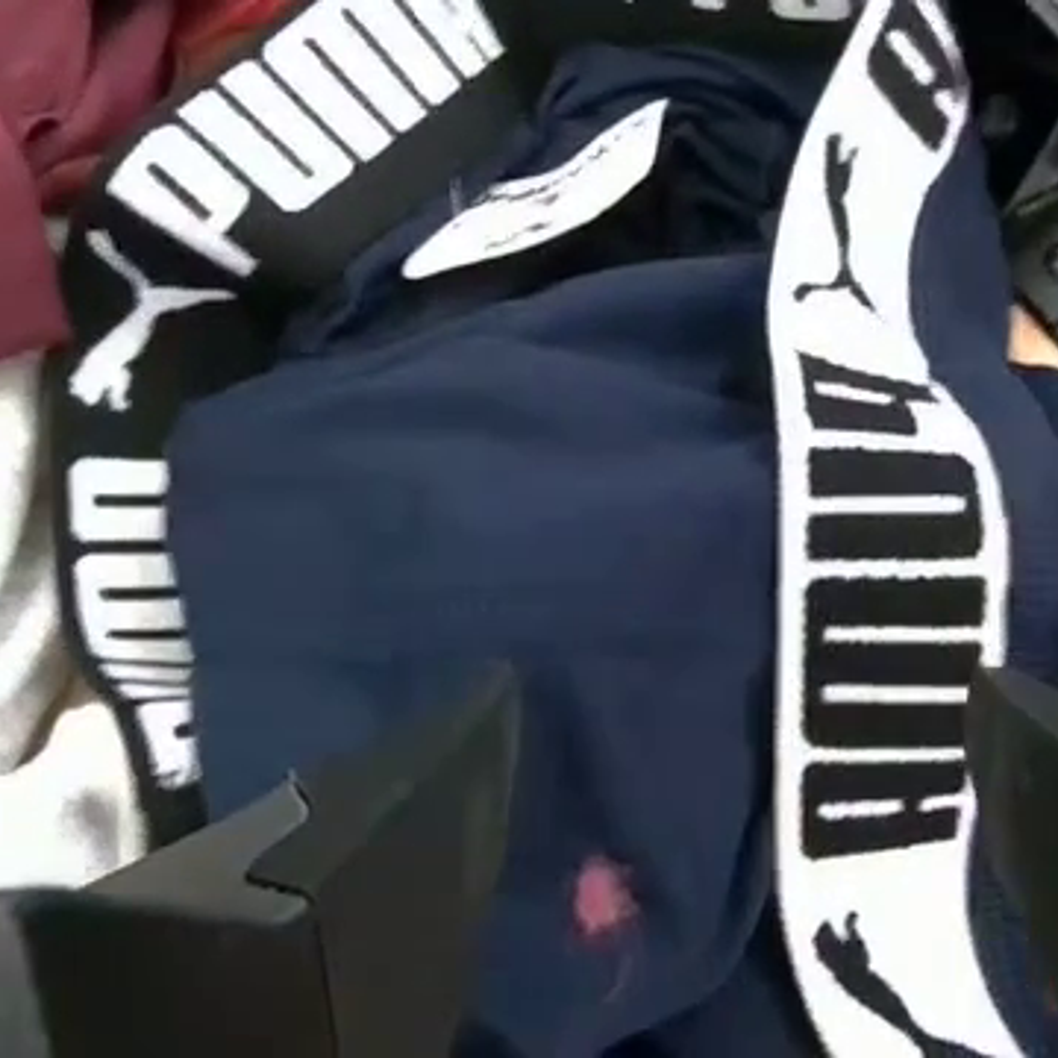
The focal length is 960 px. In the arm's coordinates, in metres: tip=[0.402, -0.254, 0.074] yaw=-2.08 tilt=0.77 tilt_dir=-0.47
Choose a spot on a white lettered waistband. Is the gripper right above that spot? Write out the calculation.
White lettered waistband: at (903, 530)
Going straight down, the gripper lands at: (740, 741)
Offset right in the image ≈ 0.023 m
Offset up in the image ≈ 0.025 m
Image right, in the arm's axes = (cos(yaw), sin(yaw)) = (cos(-2.08), sin(-2.08)) = (-0.487, -0.873)
Image up, in the arm's axes = (-sin(yaw), cos(yaw)) = (0.873, -0.487)
Move = offset right × image right + offset up × image up = 0.023 × (-0.487, -0.873) + 0.025 × (0.873, -0.487) = (0.011, -0.032) m
Target = tip + move = (0.402, -0.254) + (0.011, -0.032) = (0.413, -0.286) m
Length of the move = √(0.011² + (-0.032)²) = 0.034 m
Lined up (within 0.02 m)? 0.034 ≥ 0.02, so no
